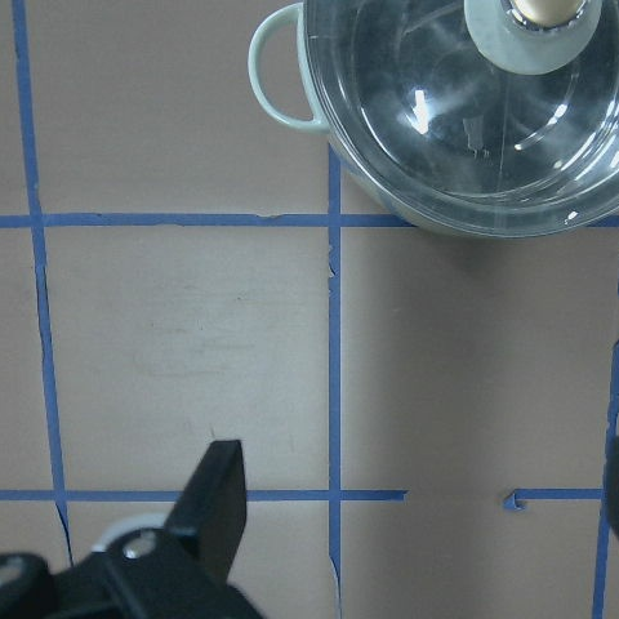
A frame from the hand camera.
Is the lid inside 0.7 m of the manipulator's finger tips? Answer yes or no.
Yes.

